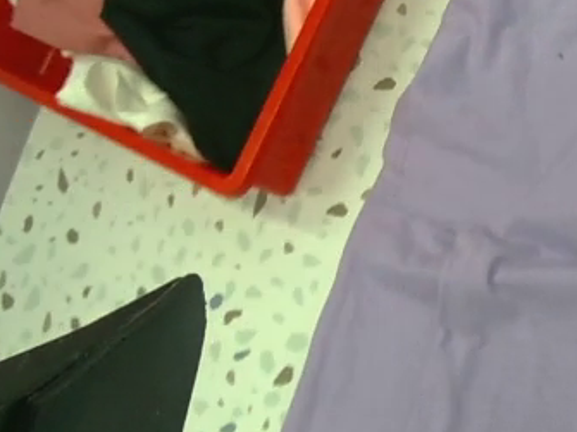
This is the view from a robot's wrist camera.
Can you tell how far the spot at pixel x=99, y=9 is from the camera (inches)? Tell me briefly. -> Depth: 26.5 inches.
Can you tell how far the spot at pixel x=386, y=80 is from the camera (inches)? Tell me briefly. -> Depth: 20.8 inches.
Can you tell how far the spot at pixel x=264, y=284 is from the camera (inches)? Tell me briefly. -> Depth: 21.9 inches.
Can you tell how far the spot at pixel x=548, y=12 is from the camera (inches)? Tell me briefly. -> Depth: 18.0 inches.
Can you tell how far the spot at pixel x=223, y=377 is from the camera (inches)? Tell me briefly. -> Depth: 22.0 inches.
